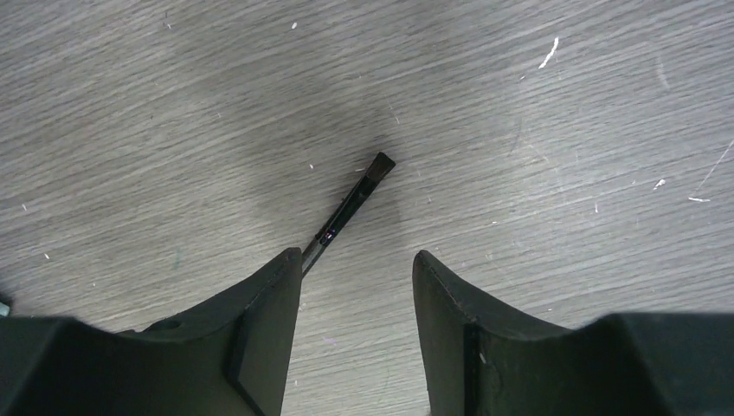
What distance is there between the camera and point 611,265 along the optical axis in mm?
167

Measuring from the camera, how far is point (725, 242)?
0.160m

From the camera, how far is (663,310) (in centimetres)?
17.1

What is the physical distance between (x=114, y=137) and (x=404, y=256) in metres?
0.145

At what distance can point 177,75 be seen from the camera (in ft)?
0.527

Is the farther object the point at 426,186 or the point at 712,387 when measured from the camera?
the point at 426,186

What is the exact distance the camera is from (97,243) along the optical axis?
189 mm

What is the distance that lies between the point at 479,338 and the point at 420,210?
105mm

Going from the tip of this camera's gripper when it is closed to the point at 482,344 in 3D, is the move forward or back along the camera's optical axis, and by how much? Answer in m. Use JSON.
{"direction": "back", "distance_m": 0.086}

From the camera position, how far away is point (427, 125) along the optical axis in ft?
0.515

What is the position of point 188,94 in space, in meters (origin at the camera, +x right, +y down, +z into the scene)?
(-0.076, -0.052, 0.162)

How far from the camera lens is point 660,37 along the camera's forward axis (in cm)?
13.9

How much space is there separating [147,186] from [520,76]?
17.3 cm

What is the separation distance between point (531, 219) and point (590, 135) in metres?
0.041

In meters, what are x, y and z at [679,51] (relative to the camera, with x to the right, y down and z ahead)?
(0.120, -0.061, 0.140)

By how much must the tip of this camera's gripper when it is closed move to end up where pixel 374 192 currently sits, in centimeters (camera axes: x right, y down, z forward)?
(0.8, -2.7, 1.9)

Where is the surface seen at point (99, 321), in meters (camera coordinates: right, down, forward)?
(-0.144, 0.060, 0.204)

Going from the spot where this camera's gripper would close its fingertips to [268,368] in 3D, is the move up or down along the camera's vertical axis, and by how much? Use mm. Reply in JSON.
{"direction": "down", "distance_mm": 22}

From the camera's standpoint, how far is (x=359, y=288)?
183mm

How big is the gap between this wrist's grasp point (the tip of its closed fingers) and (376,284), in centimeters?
3.7

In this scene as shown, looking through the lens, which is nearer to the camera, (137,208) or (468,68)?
(468,68)

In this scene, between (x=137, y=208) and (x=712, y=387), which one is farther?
(x=137, y=208)

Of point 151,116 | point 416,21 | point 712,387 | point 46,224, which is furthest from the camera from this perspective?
point 46,224

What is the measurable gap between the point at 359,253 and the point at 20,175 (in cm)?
17.1

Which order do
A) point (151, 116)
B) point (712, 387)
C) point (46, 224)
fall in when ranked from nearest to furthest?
point (712, 387), point (151, 116), point (46, 224)

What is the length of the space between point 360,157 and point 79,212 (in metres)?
0.144

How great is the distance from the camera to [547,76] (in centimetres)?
14.7
